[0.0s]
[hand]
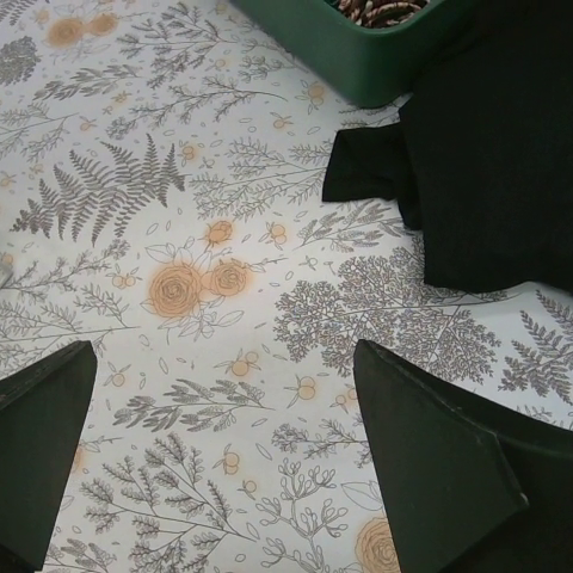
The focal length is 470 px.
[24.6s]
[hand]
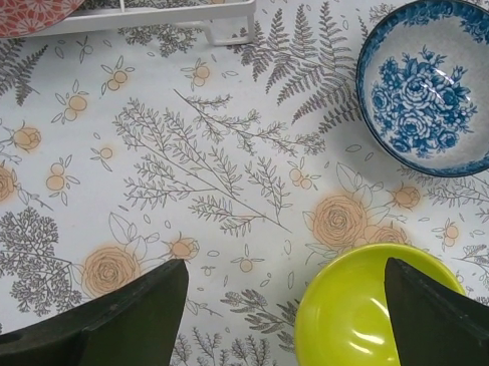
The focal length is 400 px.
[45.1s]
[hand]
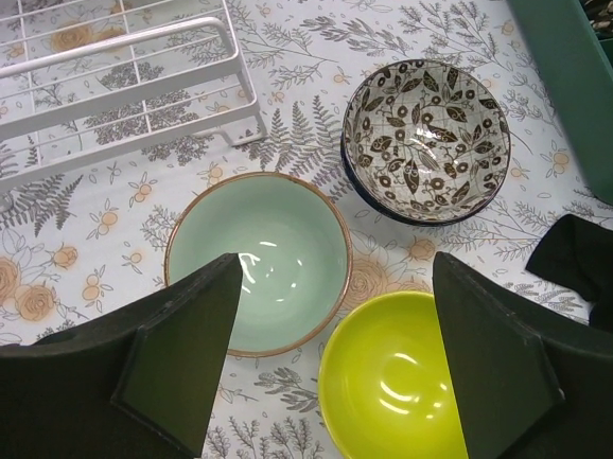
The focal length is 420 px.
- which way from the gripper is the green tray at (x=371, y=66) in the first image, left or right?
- Right.
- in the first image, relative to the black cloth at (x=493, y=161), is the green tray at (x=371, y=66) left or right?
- Left.
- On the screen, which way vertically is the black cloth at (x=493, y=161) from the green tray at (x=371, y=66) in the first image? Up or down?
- Down.
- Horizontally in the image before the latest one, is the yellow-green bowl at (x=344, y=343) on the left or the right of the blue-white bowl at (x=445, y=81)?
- Left.
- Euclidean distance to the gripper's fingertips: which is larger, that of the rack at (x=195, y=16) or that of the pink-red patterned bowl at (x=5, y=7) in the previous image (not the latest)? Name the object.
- The pink-red patterned bowl.
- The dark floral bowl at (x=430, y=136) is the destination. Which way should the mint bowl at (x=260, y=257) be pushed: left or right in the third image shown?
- Right.
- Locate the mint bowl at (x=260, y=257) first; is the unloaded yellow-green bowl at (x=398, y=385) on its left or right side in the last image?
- Right.
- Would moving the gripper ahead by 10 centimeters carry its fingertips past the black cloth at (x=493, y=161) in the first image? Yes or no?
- No.
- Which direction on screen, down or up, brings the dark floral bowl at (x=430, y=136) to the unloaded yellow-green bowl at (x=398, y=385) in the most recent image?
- Down.
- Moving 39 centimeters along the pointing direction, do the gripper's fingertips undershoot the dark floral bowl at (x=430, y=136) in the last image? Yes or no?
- No.
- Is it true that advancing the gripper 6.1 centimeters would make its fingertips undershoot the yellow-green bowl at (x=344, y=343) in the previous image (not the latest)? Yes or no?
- No.
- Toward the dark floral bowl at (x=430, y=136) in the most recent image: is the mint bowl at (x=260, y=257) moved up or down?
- Up.
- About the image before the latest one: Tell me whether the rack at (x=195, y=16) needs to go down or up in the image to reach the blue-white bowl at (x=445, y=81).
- Down.
